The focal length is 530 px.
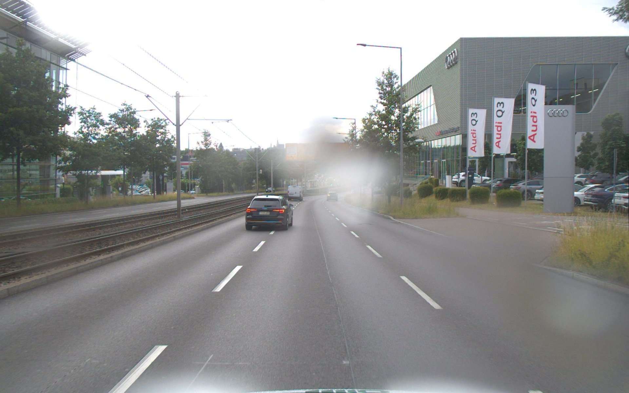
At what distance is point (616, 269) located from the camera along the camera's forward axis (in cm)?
939

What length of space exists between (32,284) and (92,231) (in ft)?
45.9

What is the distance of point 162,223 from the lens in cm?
2770

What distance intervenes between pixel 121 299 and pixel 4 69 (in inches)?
1521

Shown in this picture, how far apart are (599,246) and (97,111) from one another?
52327 millimetres

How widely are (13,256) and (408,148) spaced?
106 ft

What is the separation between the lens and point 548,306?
7384 mm

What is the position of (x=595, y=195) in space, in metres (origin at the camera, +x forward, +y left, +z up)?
(31.74, -16.58, -0.09)

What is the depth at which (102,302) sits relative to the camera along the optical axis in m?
7.49

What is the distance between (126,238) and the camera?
19516 mm

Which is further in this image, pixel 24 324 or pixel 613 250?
pixel 613 250

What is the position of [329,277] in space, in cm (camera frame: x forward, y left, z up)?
(980, -18, -149)

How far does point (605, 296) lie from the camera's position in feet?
26.6

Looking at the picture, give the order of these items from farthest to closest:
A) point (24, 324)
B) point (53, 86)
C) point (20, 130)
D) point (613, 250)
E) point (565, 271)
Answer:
1. point (53, 86)
2. point (20, 130)
3. point (565, 271)
4. point (613, 250)
5. point (24, 324)

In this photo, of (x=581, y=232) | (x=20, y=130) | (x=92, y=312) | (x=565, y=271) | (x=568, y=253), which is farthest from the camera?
(x=20, y=130)

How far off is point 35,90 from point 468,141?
35.3 m

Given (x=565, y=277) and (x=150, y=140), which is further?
(x=150, y=140)

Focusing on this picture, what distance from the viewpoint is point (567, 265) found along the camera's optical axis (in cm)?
1092

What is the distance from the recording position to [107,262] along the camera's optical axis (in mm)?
11448

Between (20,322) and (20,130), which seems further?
(20,130)

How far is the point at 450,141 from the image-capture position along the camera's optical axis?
79.7m

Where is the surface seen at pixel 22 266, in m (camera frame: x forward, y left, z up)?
(11.95, 6.73, -1.57)

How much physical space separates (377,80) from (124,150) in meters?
35.7
